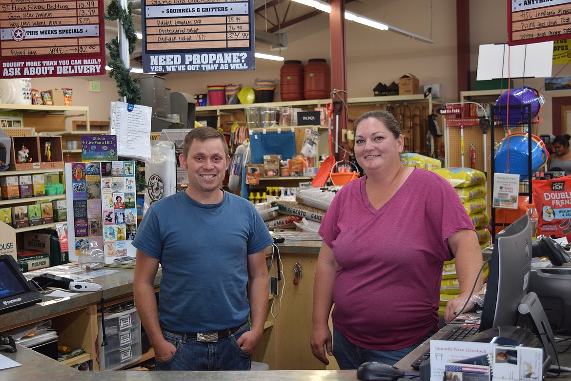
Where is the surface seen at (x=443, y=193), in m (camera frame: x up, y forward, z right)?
(-0.01, 2.30, 0.64)

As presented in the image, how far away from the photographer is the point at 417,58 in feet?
45.0

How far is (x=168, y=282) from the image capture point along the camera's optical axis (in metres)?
2.48

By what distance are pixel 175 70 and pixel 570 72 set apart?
10.9 meters

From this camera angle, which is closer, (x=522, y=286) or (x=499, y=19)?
(x=522, y=286)

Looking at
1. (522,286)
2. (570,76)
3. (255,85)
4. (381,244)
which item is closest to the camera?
(522,286)

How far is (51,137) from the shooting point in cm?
754

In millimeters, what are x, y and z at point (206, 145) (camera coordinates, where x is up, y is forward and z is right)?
(197, 2490, -344)

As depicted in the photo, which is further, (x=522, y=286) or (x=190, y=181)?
(x=190, y=181)

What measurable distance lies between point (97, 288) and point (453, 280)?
9.21 ft

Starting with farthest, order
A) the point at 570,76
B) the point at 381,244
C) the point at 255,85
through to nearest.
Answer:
1. the point at 255,85
2. the point at 570,76
3. the point at 381,244

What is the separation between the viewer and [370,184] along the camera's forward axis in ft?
8.07

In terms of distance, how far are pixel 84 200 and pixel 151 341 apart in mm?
1297

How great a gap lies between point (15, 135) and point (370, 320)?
20.4 feet

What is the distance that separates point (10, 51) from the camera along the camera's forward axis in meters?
3.92

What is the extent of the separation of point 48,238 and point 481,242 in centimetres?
522

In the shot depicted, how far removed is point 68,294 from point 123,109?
132 centimetres

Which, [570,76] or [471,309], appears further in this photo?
[570,76]

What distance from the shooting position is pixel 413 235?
7.41 ft

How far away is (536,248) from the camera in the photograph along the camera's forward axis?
2.51 m

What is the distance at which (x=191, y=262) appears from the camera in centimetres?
244

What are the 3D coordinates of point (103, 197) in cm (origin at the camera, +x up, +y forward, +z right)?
(-4, 341, -109)

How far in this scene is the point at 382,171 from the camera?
2.37 m
